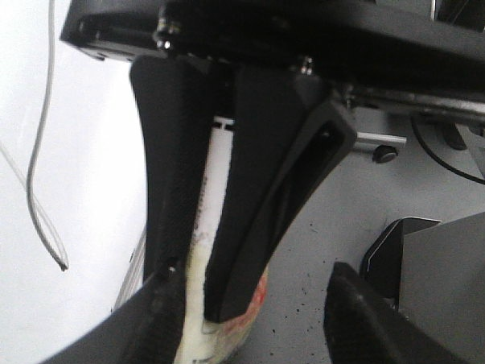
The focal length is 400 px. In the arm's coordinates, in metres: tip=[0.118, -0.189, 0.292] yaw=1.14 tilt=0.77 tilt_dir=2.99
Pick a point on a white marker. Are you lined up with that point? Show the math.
White marker: pixel (202, 354)
Spot straight below the gripper: (256, 290)
Gap right in the picture ≈ -0.015 m
Gap up in the picture ≈ -0.017 m
Picture right, in the arm's axes = (cos(yaw), sin(yaw)) = (cos(1.14), sin(1.14)) = (0.418, 0.909)
Picture up, in the arm's axes = (-sin(yaw), cos(yaw)) = (-0.909, 0.418)
Move = gap right · picture right + gap up · picture up = -0.015 · (0.418, 0.909) + (-0.017) · (-0.909, 0.418) = (0.009, -0.021) m
Goal = tip + move = (0.118, -0.189) + (0.009, -0.021) = (0.127, -0.210) m
Distance to move = √(0.009² + (-0.021)²) = 0.023 m
Lined up (within 0.02 m)? 0.023 ≥ 0.02, so no
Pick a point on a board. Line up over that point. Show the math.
Board: pixel (76, 121)
Spot straight below the gripper: (256, 290)
Gap right in the picture ≈ -0.169 m
Gap up in the picture ≈ 0.137 m
Picture right, in the arm's axes = (cos(yaw), sin(yaw)) = (cos(1.14), sin(1.14)) = (0.418, 0.909)
Picture up, in the arm's axes = (-sin(yaw), cos(yaw)) = (-0.909, 0.418)
Move = gap right · picture right + gap up · picture up = -0.169 · (0.418, 0.909) + 0.137 · (-0.909, 0.418) = (-0.195, -0.096) m
Goal = tip + move = (0.118, -0.189) + (-0.195, -0.096) = (-0.077, -0.285) m
Distance to move = √((-0.195)² + (-0.096)²) = 0.217 m
Lined up to begin with (within 0.02 m)? 0.217 ≥ 0.02, so no
